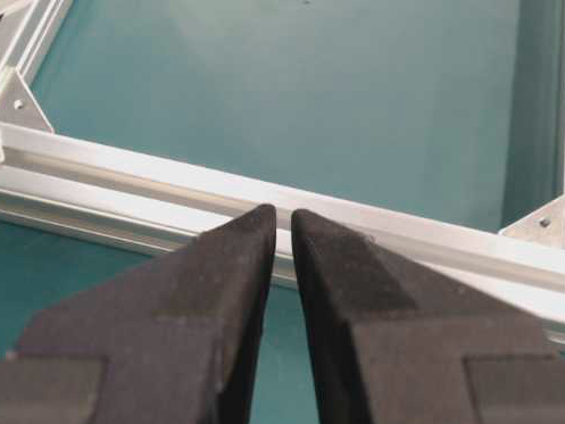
how about pixel (507, 184), is it farther than 22 cm from the camera
1. No
2. Yes
2
How far does the camera sit from pixel (269, 173)?
1. 31 cm
2. 66 cm
3. 15 cm
4. 7 cm
1
How far from the camera would you say pixel (180, 25) is?
1. 35 cm
2. 75 cm
3. 51 cm
1
Can you tell how far pixel (435, 281) is from the camera?
1. 15 cm
2. 6 cm
3. 9 cm
3
